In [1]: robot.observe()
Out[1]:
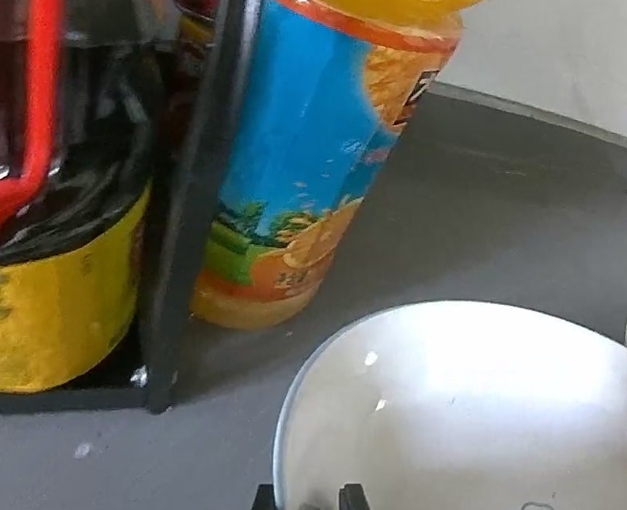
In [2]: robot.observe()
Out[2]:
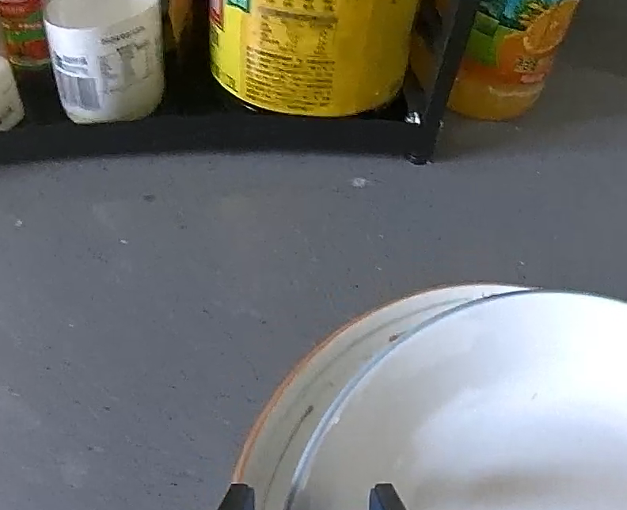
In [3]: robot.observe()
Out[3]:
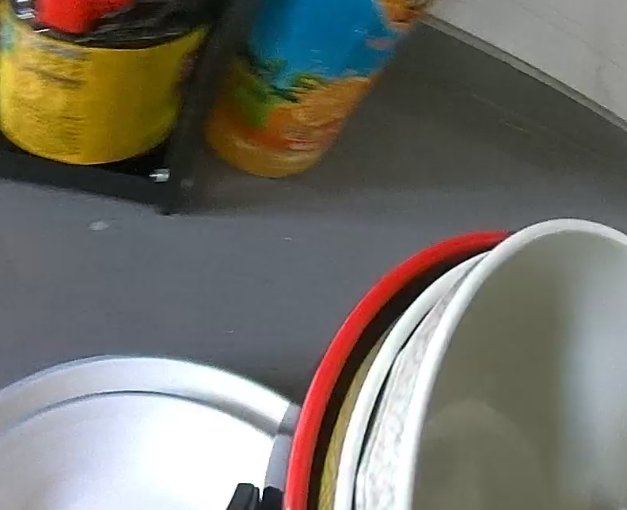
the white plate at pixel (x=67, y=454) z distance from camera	218 millimeters.
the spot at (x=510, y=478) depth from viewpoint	178 millimeters.
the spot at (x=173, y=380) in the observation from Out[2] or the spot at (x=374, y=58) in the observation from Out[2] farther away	The spot at (x=374, y=58) in the observation from Out[2].
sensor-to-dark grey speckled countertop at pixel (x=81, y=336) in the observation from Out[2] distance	225 millimeters.
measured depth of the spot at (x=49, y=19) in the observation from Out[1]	127 millimeters.
